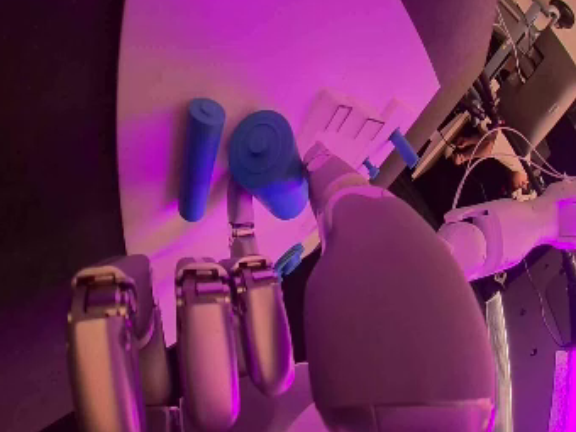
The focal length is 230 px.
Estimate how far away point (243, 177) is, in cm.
10.9
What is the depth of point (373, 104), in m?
0.188
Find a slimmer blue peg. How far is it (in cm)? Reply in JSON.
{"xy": [200, 156], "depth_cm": 8.3}
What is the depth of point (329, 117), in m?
0.134
